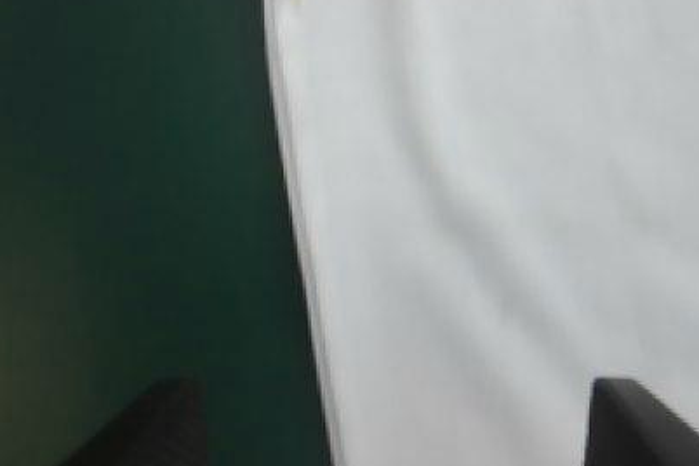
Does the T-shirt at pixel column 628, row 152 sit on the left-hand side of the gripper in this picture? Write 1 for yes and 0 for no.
0
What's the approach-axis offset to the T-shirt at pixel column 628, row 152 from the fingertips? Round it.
5 inches
